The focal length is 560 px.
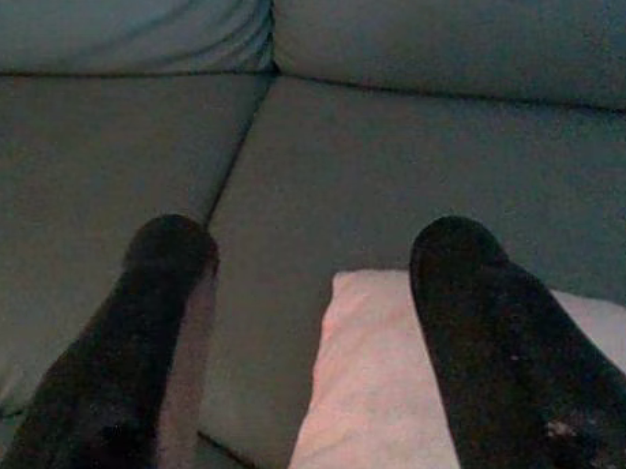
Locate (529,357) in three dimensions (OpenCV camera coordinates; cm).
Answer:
(2.5, 1.4, 6.6)

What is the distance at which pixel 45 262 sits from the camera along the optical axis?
0.381 meters

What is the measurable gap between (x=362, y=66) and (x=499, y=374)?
0.408 meters

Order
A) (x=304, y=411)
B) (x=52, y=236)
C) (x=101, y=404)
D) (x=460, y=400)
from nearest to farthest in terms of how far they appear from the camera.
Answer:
1. (x=101, y=404)
2. (x=460, y=400)
3. (x=304, y=411)
4. (x=52, y=236)

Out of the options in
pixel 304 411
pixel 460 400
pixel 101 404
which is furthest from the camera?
pixel 304 411

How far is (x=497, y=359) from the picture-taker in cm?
7.0

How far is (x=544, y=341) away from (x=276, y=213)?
13.25 inches

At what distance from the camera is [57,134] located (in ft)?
1.462

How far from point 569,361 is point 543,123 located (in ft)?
1.283

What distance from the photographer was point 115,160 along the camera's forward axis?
17.05 inches

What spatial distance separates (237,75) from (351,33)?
11.1 centimetres

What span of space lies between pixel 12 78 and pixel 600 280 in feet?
1.637

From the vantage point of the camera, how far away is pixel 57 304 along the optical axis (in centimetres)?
36.4

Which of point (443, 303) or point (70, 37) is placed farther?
point (70, 37)

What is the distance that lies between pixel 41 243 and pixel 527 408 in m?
0.393

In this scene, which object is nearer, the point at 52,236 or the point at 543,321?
the point at 543,321

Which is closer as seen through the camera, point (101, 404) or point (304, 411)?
point (101, 404)

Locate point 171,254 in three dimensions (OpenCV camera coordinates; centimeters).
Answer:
(-2.2, 0.3, 8.6)

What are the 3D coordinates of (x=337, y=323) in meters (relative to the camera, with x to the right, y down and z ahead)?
(0.012, 0.045, 0.284)

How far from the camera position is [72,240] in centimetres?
39.1

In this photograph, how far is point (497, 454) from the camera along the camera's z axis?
0.234ft

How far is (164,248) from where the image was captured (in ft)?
0.288

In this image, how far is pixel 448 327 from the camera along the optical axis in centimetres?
8.7
